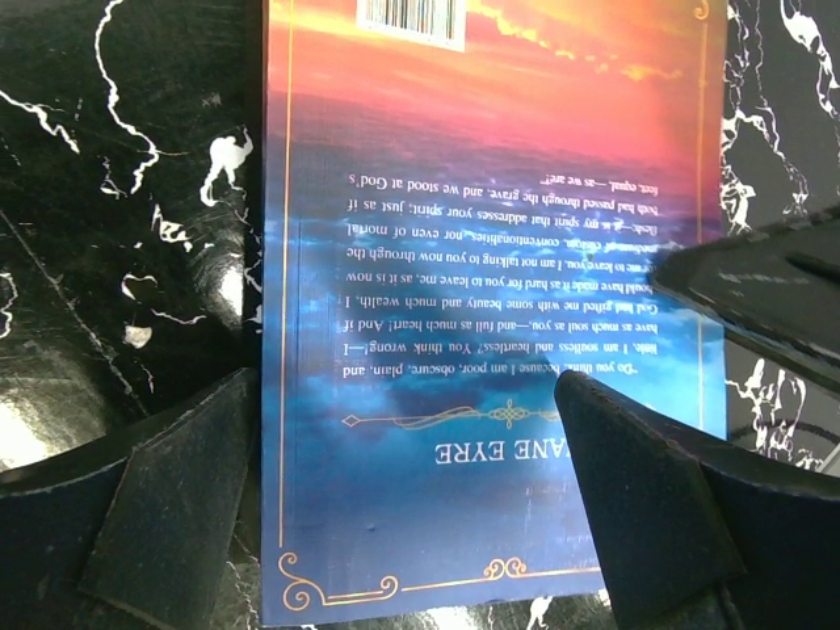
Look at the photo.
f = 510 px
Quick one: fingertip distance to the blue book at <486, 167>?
7cm away.

